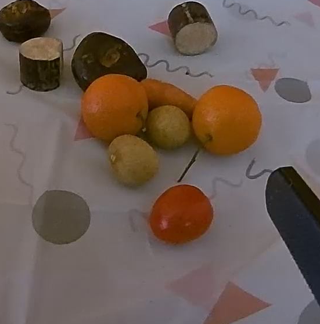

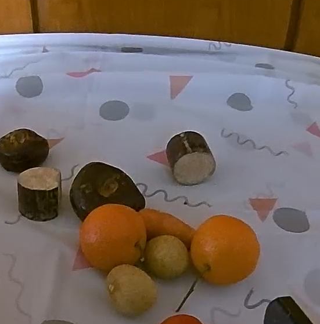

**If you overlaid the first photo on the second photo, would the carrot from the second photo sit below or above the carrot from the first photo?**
below

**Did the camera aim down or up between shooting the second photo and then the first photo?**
down

